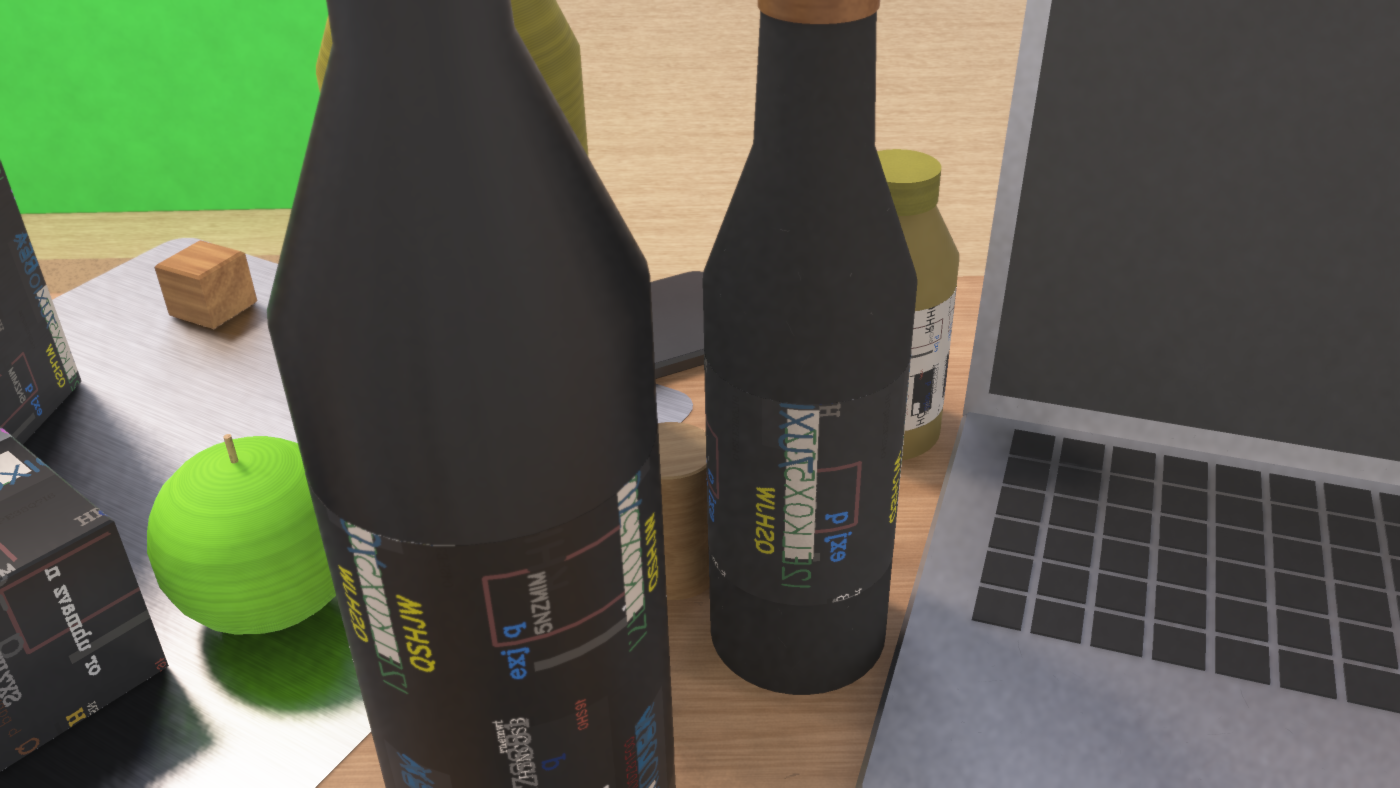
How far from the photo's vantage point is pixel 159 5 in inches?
92.77

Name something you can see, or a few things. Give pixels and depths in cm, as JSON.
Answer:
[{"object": "cube", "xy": [206, 284], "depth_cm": 58.3}]

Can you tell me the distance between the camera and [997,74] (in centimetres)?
316.3

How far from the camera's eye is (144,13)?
2.365 meters

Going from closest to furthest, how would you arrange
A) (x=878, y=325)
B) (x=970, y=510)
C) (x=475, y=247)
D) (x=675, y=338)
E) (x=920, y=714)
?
(x=475, y=247) → (x=878, y=325) → (x=920, y=714) → (x=970, y=510) → (x=675, y=338)

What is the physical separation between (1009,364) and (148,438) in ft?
1.181

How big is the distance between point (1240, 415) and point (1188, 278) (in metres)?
0.057

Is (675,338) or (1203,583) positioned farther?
(675,338)

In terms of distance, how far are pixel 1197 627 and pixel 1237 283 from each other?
0.451 ft

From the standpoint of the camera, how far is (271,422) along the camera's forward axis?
53.2cm

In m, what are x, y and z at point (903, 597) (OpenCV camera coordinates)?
(0.072, 0.072, 0.437)

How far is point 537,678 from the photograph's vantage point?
0.861 feet

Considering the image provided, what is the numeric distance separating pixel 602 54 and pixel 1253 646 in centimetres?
314.8

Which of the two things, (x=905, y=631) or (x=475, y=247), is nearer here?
(x=475, y=247)

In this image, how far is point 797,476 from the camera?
1.148 ft

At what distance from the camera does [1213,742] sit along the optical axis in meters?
0.367

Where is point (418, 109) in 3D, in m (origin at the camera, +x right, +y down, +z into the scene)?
(-0.047, -0.048, 0.209)

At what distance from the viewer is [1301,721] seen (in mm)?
373
